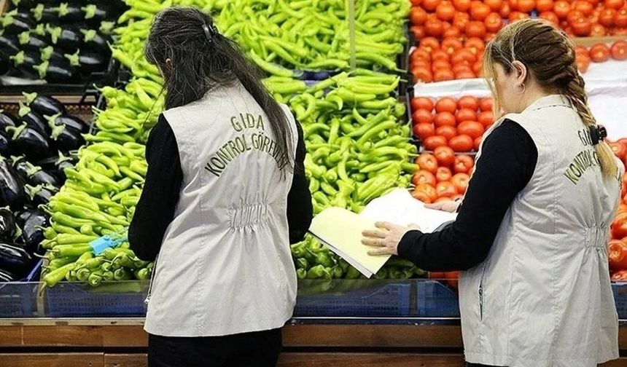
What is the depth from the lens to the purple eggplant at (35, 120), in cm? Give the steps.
Opposite edges: (18, 109), (49, 129)
Actual size across the view ≈ 19.1 cm
Apparent size = √((49 − 18)² + (129 − 109)²) = 37 px
Focal length ≈ 860 px
Distance = focal length × actual size ÷ apparent size = 860 × 19.1 ÷ 37 = 443.9 cm
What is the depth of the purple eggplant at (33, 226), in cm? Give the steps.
Opposite edges: (39, 209), (28, 248)
Actual size across the view ≈ 17.2 cm
Apparent size = √((39 − 28)² + (248 − 209)²) = 41 px
Distance = focal length × actual size ÷ apparent size = 860 × 17.2 ÷ 41 = 360.8 cm
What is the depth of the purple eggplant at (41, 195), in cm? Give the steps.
Opposite edges: (24, 190), (58, 190)
Actual size across the view ≈ 15.6 cm
Apparent size = 58 − 24 = 34 px
Distance = focal length × actual size ÷ apparent size = 860 × 15.6 ÷ 34 = 394.6 cm
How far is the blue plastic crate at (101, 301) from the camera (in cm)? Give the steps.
Opposite edges: (43, 297), (146, 295)
Actual size across the view ≈ 39.1 cm
Apparent size = √((146 − 43)² + (297 − 295)²) = 103 px
Distance = focal length × actual size ÷ apparent size = 860 × 39.1 ÷ 103 = 326.5 cm
